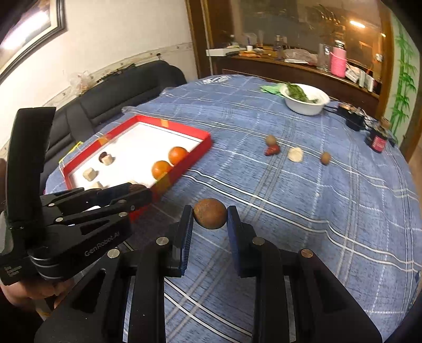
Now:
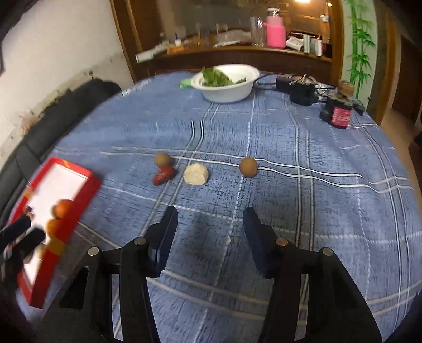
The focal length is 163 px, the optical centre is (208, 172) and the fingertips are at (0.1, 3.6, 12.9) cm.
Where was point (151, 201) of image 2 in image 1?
[264, 164]
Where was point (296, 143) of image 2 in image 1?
[350, 152]
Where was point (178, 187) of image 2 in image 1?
[282, 160]
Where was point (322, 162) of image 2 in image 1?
[364, 168]
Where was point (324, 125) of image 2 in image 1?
[367, 147]
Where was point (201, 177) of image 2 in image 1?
[299, 157]
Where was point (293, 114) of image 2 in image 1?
[348, 134]
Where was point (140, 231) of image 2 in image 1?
[259, 181]
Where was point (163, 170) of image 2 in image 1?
[272, 147]
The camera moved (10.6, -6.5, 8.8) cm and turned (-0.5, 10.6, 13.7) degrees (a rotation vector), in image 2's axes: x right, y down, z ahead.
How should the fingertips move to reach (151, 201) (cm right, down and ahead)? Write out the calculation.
Same point in image 1: (264, 164)
Lens distortion: too large to triangulate
Depth by eye ~ 18.1 cm
Right of the camera ~ -6.8 cm
Down from the camera ~ 3.5 cm
Offset = (right, down, depth) - fingertips = (-6.8, 3.5, 18.1) - (0.1, 3.6, 12.9) = (-6.9, -0.1, 5.2) cm
Between the fingers? no
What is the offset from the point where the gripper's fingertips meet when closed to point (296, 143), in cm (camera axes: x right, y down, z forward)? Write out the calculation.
Same point in image 1: (350, 152)
Lens distortion: too large to triangulate
Depth by eye ~ 19.6 cm
Right of the camera ~ 12.0 cm
Down from the camera ~ -3.9 cm
Offset = (right, down, depth) - fingertips = (12.0, -3.9, 19.6) - (0.1, 3.6, 12.9) = (11.9, -7.5, 6.7) cm
Between the fingers? no
